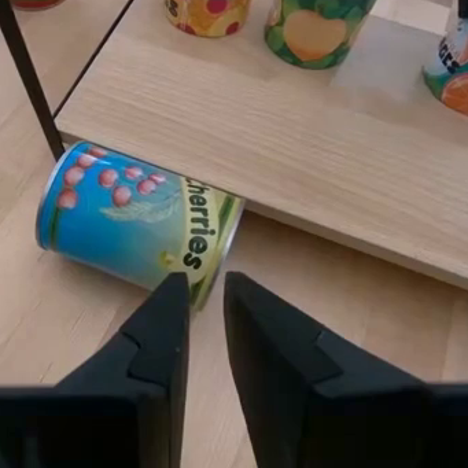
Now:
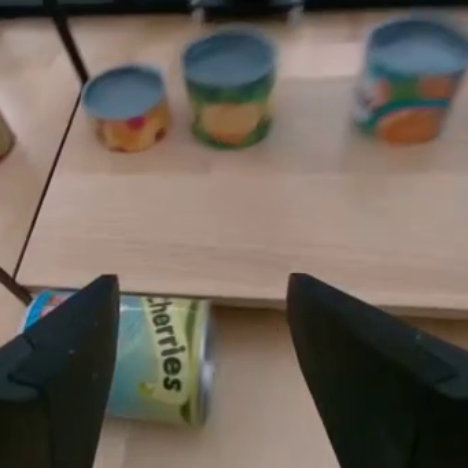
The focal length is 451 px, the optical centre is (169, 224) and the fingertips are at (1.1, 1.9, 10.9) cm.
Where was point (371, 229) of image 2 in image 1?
[409, 183]
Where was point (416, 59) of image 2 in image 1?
out of view
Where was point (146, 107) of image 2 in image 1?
out of view
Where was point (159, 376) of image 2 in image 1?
[181, 251]
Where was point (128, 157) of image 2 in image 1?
[194, 39]
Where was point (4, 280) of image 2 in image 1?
[44, 121]
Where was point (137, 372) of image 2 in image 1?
[163, 241]
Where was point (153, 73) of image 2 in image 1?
out of view
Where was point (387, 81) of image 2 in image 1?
out of view
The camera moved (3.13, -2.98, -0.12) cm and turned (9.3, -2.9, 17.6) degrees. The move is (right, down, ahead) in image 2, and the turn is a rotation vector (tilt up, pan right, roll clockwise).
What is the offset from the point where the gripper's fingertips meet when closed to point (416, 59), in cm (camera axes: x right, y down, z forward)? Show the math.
In image 1: out of view, so can't triangulate
Depth by eye ≈ 27.8 cm
Right of the camera ≈ 15.4 cm
Down from the camera ≈ -10.3 cm
Offset = (right, down, depth) - fingertips = (15.4, -10.3, 27.8) - (1.1, 1.9, 10.9) = (14.3, -12.2, 16.9) cm
Is that point where the fingertips would close? no
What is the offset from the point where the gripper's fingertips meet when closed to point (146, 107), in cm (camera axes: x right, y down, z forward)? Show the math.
In image 1: out of view, so can't triangulate
Depth by eye ≈ 31.4 cm
Right of the camera = (x - centre x) × depth / focal length = (146 - 169) × 31.4 / 451 = -1.6 cm
Down from the camera = (y - centre y) × depth / focal length = (107 - 224) × 31.4 / 451 = -8.1 cm
Offset = (right, down, depth) - fingertips = (-1.6, -8.1, 31.4) - (1.1, 1.9, 10.9) = (-2.7, -10.0, 20.5) cm
Is that point where the fingertips would close? no
